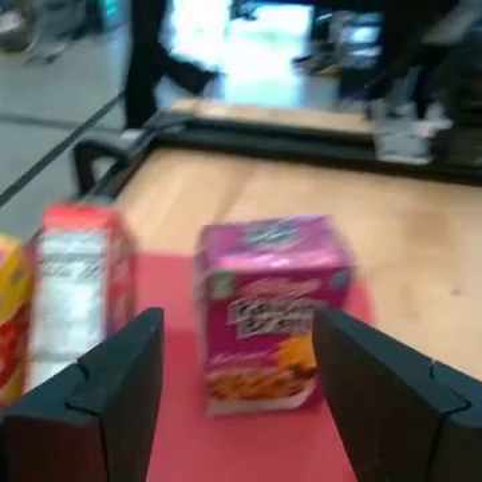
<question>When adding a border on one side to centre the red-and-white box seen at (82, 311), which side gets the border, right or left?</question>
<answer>left</answer>
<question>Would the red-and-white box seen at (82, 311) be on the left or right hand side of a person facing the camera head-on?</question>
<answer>right</answer>
